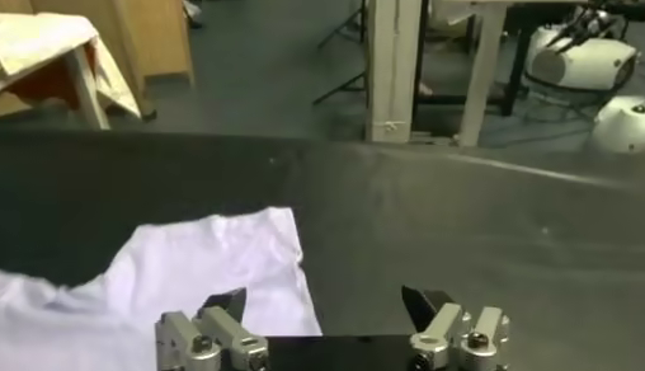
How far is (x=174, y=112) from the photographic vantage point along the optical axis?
239.1 cm

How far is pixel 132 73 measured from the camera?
2128 millimetres

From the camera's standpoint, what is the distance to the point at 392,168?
46.1 cm

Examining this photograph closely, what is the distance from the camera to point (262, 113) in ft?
7.688

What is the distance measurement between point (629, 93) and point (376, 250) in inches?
105.80

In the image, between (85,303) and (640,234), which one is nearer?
(85,303)

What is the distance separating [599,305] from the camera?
31.5 centimetres

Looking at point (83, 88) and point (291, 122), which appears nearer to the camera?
point (83, 88)

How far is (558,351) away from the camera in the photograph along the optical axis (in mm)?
286

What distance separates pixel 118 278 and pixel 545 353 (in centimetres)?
32.7

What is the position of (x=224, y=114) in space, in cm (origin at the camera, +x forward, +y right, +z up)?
(234.4, -55.6, 39.6)

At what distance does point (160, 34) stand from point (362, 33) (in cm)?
151.8

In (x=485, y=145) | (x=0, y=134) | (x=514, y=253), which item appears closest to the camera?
(x=514, y=253)

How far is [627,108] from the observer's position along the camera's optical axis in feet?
5.457

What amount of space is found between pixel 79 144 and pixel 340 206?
1.163 ft

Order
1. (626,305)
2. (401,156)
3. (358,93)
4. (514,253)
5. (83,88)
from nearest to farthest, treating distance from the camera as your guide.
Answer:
(626,305)
(514,253)
(401,156)
(83,88)
(358,93)

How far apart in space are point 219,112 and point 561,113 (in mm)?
1848

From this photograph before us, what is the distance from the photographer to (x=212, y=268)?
347 mm

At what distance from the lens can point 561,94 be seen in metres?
2.407

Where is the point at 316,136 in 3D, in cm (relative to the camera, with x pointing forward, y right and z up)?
(212.2, -3.1, 24.6)

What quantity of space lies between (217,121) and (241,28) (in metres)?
1.698

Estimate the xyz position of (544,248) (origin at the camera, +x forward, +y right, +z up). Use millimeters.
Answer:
(363, 190, -54)

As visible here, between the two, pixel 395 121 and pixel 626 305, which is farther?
pixel 395 121
